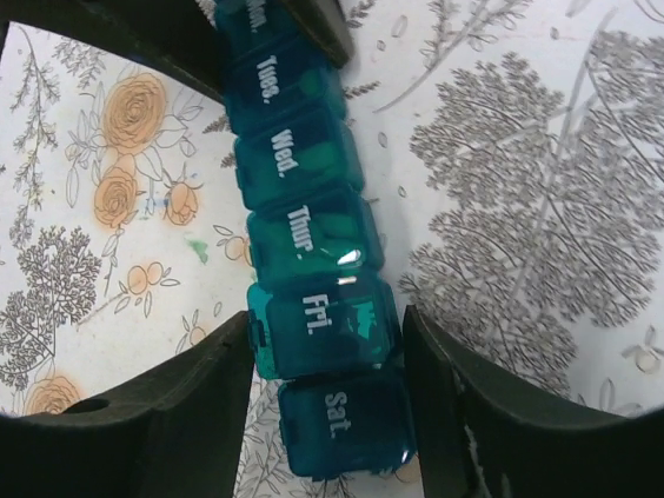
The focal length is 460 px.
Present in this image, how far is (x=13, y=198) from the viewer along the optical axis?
24.4 cm

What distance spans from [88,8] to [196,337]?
0.385ft

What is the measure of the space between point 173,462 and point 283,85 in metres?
0.124

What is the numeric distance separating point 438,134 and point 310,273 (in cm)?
6.6

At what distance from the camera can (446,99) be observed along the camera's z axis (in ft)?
0.528

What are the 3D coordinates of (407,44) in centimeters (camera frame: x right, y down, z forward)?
(2.8, -7.5, 17.0)

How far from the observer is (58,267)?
22.2cm

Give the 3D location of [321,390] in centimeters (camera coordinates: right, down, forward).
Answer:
(-0.3, 4.2, 13.7)

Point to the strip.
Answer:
[293,163]

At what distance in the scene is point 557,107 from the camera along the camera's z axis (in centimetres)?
14.6

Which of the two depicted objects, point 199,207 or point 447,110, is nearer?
point 447,110

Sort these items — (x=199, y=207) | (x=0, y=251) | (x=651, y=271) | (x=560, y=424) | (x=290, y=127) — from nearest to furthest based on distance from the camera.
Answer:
(x=560, y=424), (x=651, y=271), (x=290, y=127), (x=199, y=207), (x=0, y=251)

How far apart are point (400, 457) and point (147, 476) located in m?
0.081

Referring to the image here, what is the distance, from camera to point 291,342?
14.0 centimetres

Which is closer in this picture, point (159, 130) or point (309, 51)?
point (309, 51)

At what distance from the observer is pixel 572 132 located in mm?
143

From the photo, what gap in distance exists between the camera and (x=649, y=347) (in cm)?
12.7

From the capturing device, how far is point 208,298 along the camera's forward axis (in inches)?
7.32
